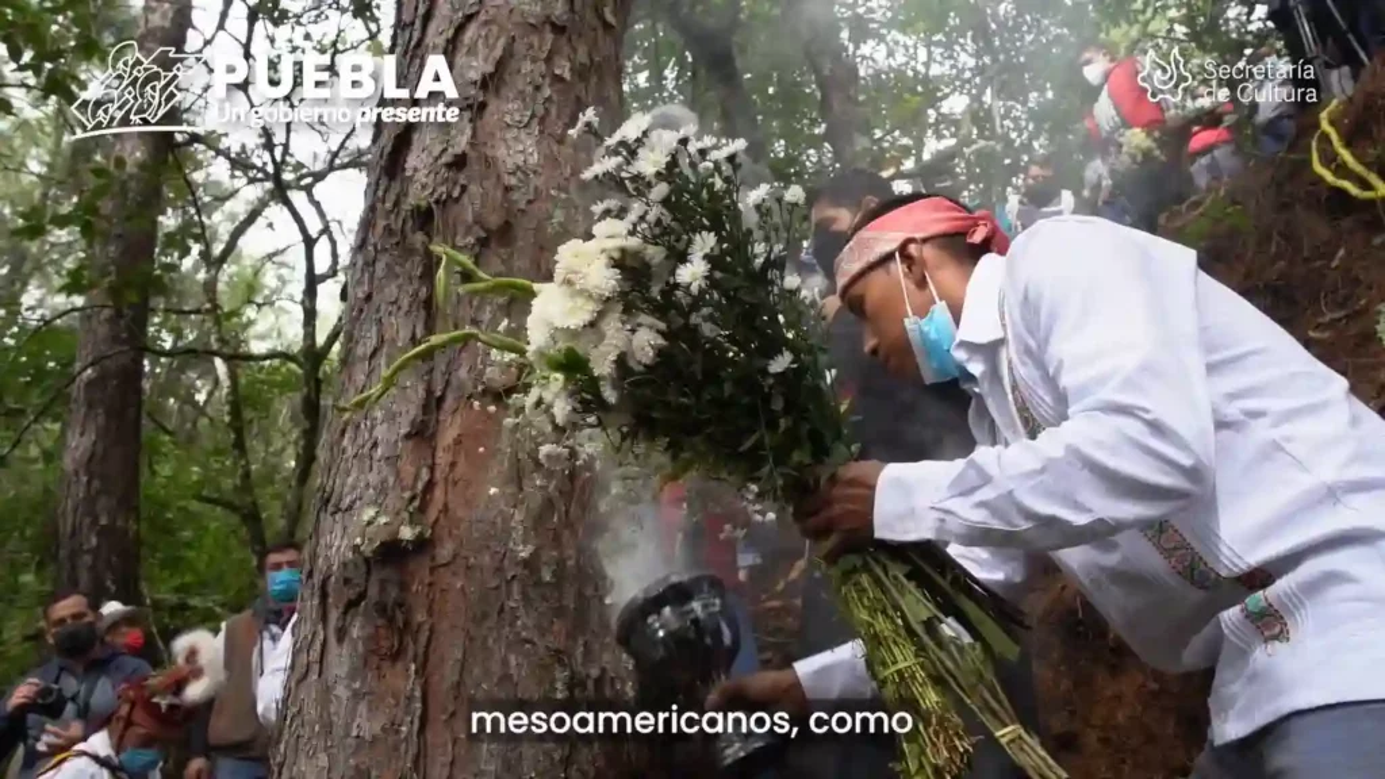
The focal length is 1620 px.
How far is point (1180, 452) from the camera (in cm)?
164.7
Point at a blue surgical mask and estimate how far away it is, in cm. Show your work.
Pixel: (931, 334)
Edge pixels: (897, 254), (944, 380)
Size in pixels = sqrt((944 - 897)^2 + (380 - 254)^2) = 134 px
Real size ≈ 16.7 cm
Depth = focal length * real size / size in pixels = 1620 * 16.7 / 134 = 201.9 cm
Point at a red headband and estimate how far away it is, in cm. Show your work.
Pixel: (914, 229)
Edge pixels: (837, 256), (993, 217)
Size in pixels = sqrt((993 - 837)^2 + (256 - 217)^2) = 161 px
Real size ≈ 20.2 cm
Depth = focal length * real size / size in pixels = 1620 * 20.2 / 161 = 203.3 cm
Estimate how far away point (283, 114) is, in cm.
274.7
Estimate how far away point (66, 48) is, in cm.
299.5
